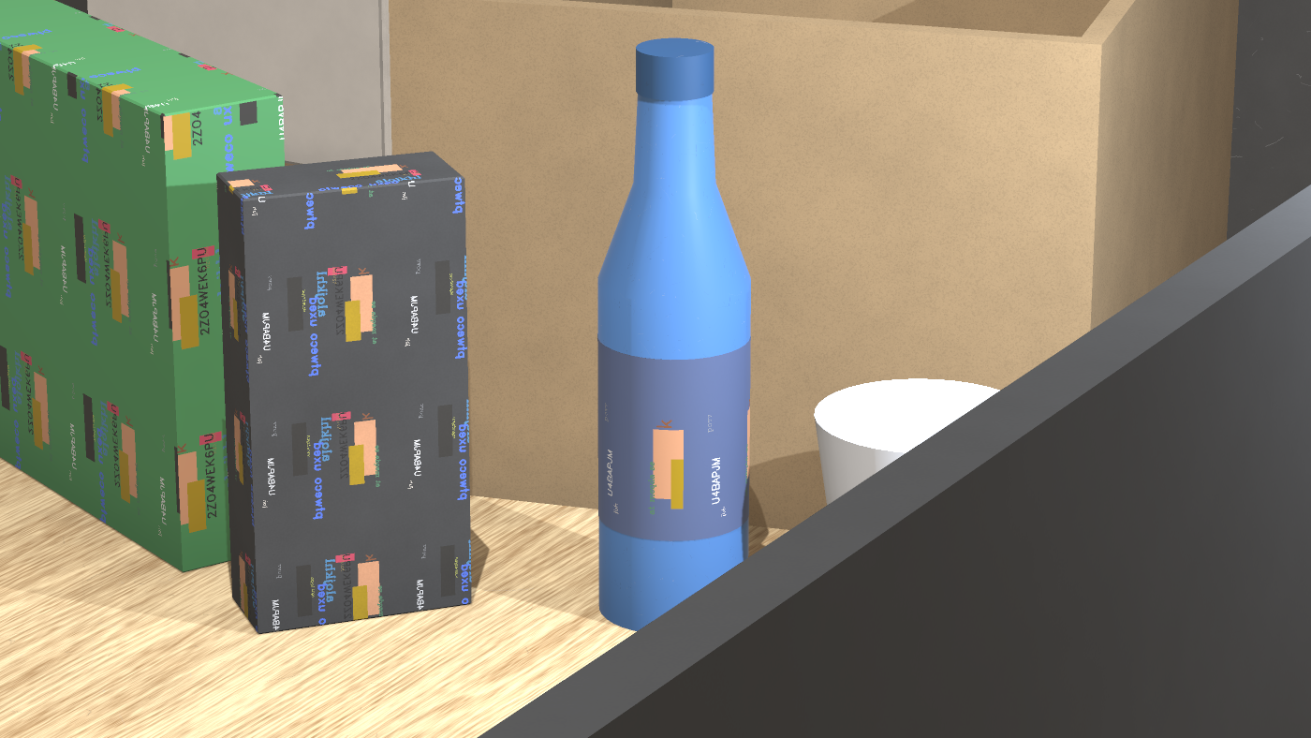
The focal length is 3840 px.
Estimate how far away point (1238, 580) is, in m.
1.136
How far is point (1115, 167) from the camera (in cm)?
158.2
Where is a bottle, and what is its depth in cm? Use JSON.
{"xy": [671, 356], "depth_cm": 147.9}
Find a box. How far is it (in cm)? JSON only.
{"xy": [346, 389], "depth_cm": 149.8}
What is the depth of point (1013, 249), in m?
1.557
